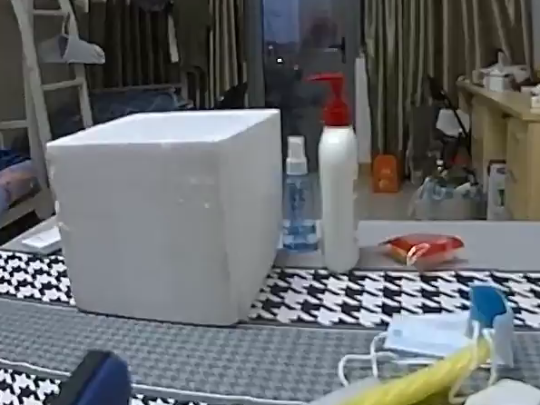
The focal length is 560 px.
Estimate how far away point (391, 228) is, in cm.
69.5
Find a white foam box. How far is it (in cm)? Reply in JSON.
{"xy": [167, 211], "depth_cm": 42.8}
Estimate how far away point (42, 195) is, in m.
2.039
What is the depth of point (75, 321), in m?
0.454
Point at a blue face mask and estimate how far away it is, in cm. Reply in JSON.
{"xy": [427, 335], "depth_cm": 40.1}
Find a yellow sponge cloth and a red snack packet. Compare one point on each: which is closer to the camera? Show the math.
Yellow sponge cloth: at (390, 397), depth: about 28.4 cm
Red snack packet: at (422, 249), depth: about 56.6 cm
Comparison: 28.4 < 56.6
Closer to the camera: yellow sponge cloth
